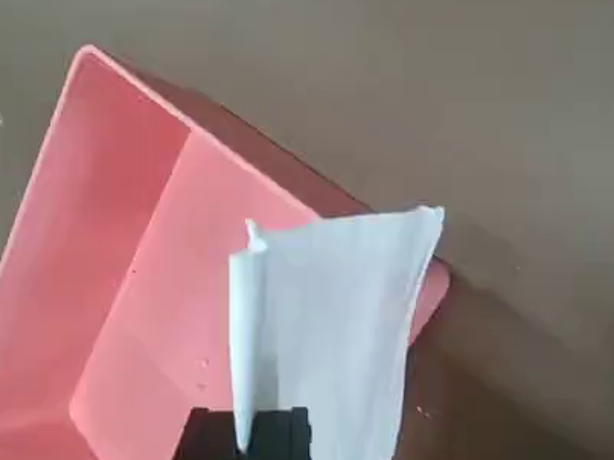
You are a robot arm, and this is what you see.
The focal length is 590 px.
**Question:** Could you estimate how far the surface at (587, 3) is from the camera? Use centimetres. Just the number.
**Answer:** 28.6

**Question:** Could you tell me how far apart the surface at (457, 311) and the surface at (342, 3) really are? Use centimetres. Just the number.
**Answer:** 19.7

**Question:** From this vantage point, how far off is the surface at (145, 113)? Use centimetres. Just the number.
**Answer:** 39.4

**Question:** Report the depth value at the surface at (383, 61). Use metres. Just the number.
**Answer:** 0.347

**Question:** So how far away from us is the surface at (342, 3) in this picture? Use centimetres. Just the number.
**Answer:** 36.4

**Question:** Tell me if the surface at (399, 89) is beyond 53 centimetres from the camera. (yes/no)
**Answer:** no

